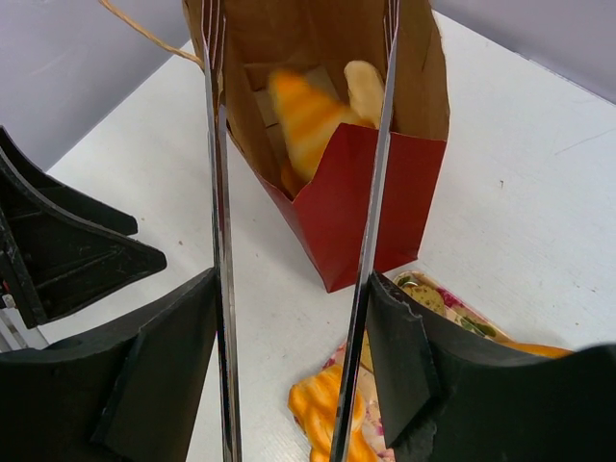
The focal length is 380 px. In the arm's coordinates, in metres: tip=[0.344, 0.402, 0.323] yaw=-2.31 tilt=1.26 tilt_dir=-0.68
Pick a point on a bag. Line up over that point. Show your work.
Bag: pixel (311, 38)
Where the gripper would land: (343, 344)
Error right in the image ≈ -0.024 m
Error up in the image ≈ 0.347 m
Image right, in the arm's axes = (cos(yaw), sin(yaw)) = (cos(-2.31), sin(-2.31)) = (-0.674, -0.739)
Image up, in the arm's axes = (-sin(yaw), cos(yaw)) = (0.739, -0.674)
Move = error right × image right + error up × image up = -0.024 × (-0.674, -0.739) + 0.347 × (0.739, -0.674) = (0.273, -0.216) m
Goal = tip + move = (0.344, 0.402) + (0.273, -0.216) = (0.617, 0.186) m
Length of the move = √(0.273² + (-0.216)²) = 0.348 m
Lined up to begin with (within 0.02 m)? 0.348 ≥ 0.02, so no
